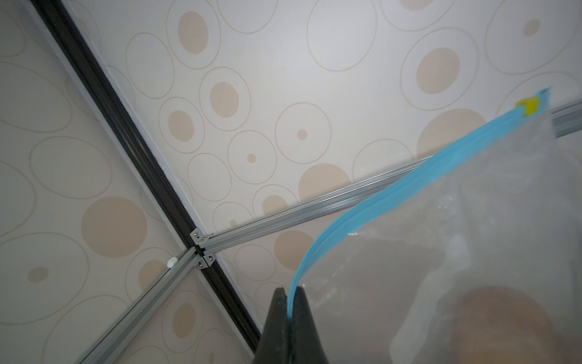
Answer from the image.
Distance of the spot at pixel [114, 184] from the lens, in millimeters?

387mm

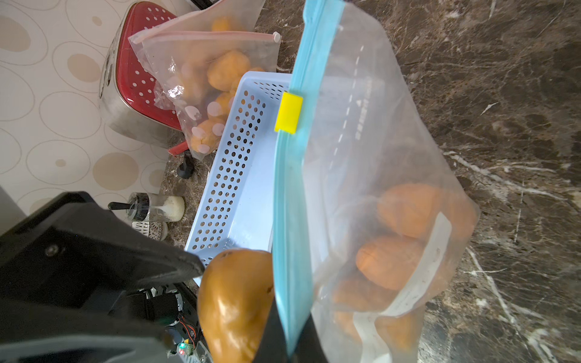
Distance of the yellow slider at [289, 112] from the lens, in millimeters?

85mm

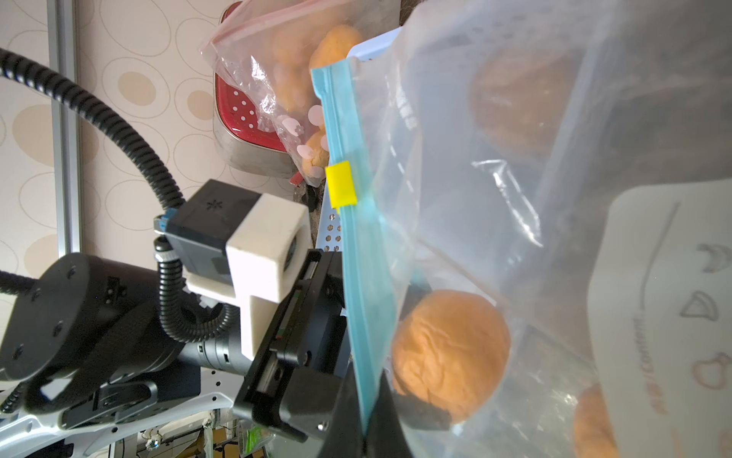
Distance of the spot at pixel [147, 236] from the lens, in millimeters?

577mm

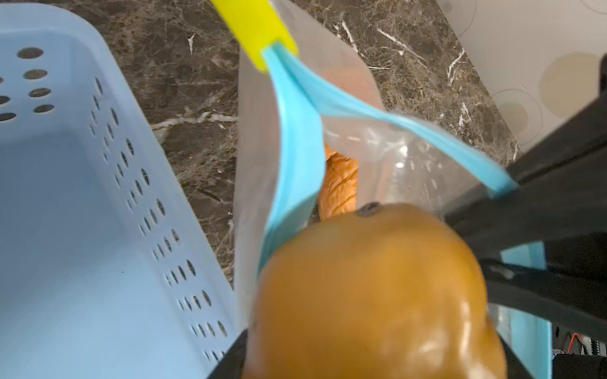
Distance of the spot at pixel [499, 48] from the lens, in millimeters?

505mm

